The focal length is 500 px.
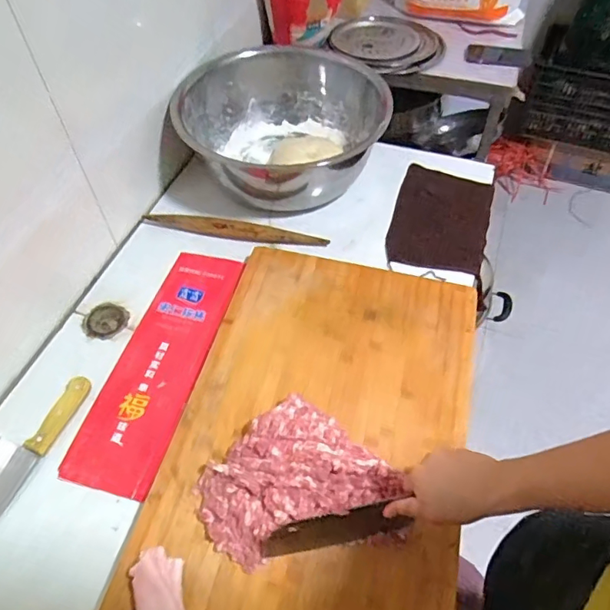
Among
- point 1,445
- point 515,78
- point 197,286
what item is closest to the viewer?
point 1,445

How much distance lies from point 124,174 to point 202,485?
899 mm

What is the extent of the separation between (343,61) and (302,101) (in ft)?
0.426

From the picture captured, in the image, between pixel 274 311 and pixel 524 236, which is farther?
pixel 524 236

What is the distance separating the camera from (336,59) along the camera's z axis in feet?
3.309

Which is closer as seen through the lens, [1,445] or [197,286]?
[1,445]

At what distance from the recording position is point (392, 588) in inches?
21.55

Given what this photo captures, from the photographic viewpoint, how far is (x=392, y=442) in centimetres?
65.5

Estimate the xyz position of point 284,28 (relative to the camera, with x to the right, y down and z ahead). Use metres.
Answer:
(-0.049, -0.660, 1.199)

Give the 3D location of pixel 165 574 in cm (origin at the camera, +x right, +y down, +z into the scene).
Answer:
(-15.1, 29.1, 54.2)

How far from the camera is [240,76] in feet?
3.412

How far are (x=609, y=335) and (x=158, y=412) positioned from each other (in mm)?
1908

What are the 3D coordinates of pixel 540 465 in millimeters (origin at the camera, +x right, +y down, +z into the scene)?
(213, 145, 453)

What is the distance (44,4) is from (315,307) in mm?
968

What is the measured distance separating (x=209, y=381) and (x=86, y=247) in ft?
1.133

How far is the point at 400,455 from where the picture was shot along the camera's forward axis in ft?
2.115

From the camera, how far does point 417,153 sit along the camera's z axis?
105.4 cm

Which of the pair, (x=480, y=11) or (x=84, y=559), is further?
(x=480, y=11)

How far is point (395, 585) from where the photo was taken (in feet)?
1.804

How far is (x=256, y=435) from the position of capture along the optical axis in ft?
2.043

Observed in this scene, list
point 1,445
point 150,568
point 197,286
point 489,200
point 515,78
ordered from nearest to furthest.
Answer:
1. point 150,568
2. point 1,445
3. point 197,286
4. point 489,200
5. point 515,78

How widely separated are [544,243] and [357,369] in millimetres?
1685

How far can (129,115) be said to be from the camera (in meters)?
1.204
